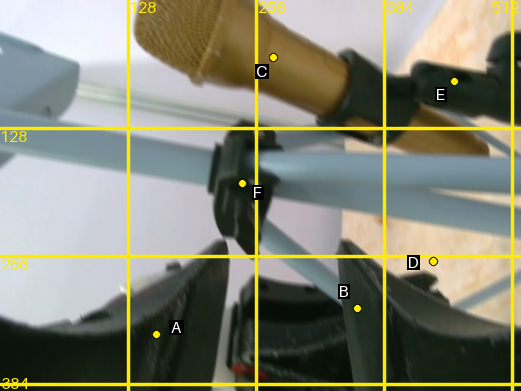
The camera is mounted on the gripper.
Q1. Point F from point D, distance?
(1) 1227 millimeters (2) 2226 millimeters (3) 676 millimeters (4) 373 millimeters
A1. 4

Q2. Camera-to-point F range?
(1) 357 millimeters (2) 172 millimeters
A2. 2

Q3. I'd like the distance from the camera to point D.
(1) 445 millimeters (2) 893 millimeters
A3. 1

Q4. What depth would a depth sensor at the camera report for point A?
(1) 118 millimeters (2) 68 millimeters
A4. 2

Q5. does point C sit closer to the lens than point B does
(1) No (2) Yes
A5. 1

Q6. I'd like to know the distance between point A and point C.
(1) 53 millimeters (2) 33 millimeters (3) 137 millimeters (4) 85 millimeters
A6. 3

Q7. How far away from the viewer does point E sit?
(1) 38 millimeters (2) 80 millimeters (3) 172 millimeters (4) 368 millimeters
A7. 3

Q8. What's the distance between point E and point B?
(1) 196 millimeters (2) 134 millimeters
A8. 2

